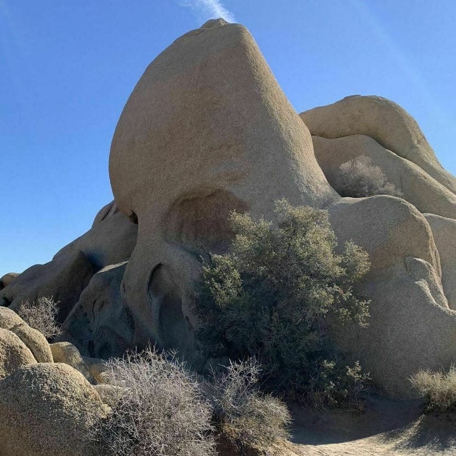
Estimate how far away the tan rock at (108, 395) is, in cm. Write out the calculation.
Opposite edges: (95, 390), (123, 390)
Physical size ≈ 29.3 cm
Apparent size = 123 − 95 = 28 px
Focal length ≈ 520 px
Distance = focal length × physical size ÷ apparent size = 520 × 29.3 ÷ 28 = 544.1 cm
